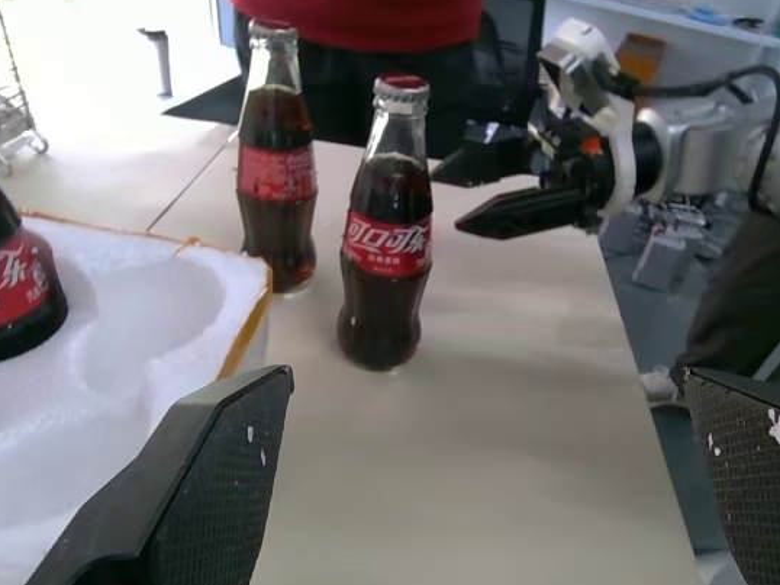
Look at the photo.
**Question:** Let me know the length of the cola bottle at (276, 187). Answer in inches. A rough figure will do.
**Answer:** about 7 in

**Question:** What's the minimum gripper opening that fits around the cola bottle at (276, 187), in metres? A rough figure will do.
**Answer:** about 0.05 m

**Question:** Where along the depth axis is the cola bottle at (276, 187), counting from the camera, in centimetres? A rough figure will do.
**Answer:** about 38 cm

